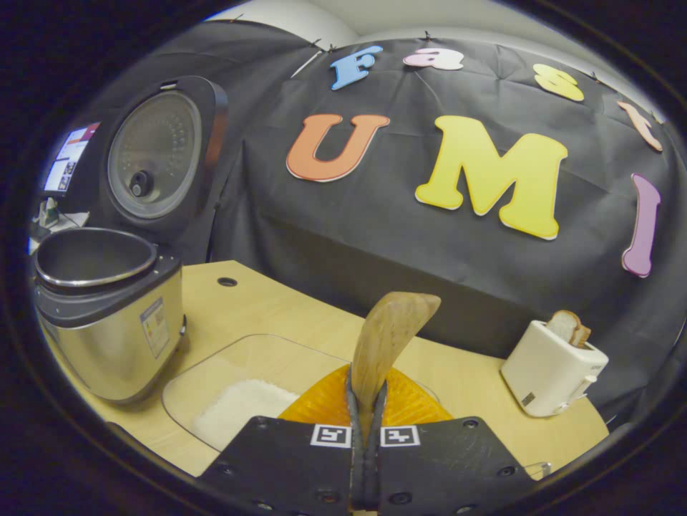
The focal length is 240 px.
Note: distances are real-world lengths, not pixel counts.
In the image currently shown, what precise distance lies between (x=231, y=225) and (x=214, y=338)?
66.7cm

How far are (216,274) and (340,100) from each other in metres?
0.774

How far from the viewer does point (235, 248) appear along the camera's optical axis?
2.772 feet

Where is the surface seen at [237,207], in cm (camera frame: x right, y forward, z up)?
(-41.5, 84.0, 23.2)

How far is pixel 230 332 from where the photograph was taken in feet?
1.120

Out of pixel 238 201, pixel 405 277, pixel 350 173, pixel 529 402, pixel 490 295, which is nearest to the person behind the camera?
pixel 529 402

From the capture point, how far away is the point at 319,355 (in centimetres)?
35.5

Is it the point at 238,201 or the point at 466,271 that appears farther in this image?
the point at 238,201

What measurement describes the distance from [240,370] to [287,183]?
0.643 m

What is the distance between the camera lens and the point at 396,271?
54.6cm

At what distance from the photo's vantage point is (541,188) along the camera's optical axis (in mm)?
369

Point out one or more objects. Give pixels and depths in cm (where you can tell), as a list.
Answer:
- white toaster (549, 370): 22.4 cm
- open cooker (104, 315)
- glass bowl (210, 362)
- wooden spoon (388, 332)
- wooden table (309, 322): 46.3 cm

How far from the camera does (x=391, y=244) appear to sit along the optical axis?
55.2 cm

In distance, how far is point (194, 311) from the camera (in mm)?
364

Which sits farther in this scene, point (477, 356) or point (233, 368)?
point (477, 356)

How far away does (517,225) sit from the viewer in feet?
1.332

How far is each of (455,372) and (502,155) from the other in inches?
22.36

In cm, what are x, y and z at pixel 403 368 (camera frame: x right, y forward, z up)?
(10.6, 36.5, -22.0)
